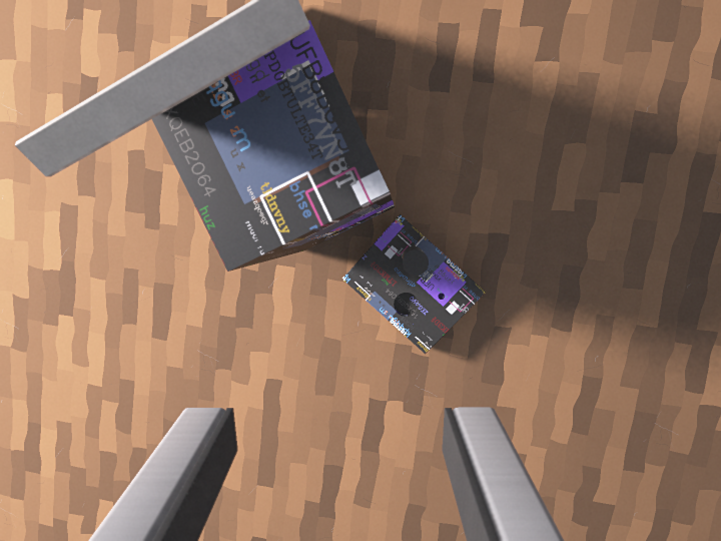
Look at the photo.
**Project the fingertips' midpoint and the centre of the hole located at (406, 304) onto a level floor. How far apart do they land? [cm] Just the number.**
2.0

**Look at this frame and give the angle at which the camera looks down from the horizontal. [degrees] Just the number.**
81

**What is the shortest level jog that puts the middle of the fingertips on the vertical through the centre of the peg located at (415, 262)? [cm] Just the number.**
4.1

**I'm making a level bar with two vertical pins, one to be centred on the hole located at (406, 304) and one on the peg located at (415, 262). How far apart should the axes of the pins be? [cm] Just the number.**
3.0

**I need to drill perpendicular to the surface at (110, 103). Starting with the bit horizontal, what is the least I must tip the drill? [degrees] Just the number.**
60

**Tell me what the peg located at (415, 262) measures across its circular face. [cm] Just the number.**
1.4

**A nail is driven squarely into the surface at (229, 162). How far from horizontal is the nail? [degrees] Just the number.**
90

